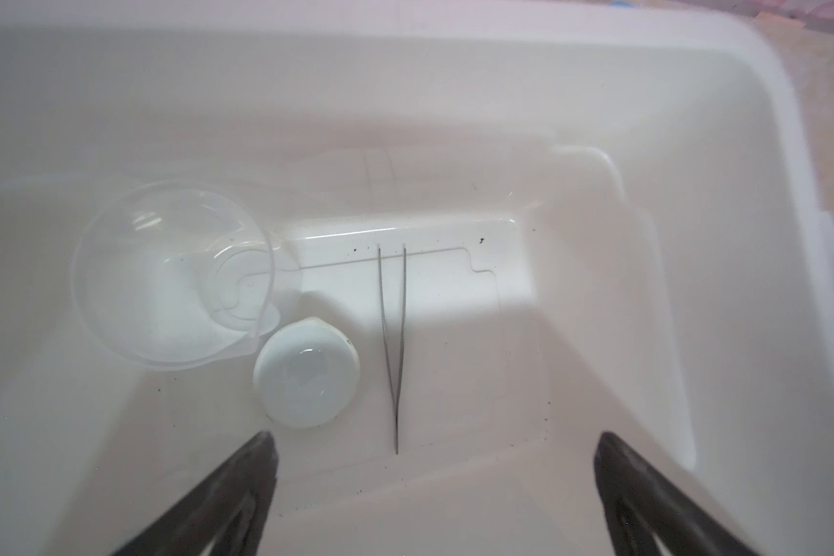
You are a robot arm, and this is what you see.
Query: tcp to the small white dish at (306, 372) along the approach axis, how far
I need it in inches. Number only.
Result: 4.2
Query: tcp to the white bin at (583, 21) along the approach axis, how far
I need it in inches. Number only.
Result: 2.4
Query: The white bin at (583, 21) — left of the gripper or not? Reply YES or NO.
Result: NO
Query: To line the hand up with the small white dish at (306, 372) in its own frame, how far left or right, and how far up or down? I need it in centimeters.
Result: 8.3 to the left / 7.2 down
